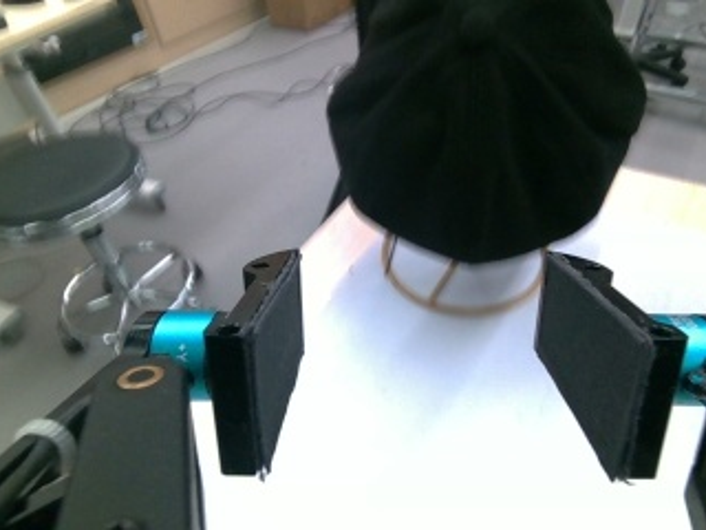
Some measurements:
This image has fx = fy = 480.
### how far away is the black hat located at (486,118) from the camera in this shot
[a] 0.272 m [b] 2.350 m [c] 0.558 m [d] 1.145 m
a

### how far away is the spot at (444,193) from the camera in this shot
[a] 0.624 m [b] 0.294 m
b

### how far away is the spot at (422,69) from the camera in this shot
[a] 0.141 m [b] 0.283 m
b

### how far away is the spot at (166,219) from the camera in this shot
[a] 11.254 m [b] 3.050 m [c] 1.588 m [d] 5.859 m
c

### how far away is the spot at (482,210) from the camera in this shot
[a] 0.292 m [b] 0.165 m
a

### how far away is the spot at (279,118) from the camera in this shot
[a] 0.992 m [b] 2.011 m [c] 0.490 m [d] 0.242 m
b

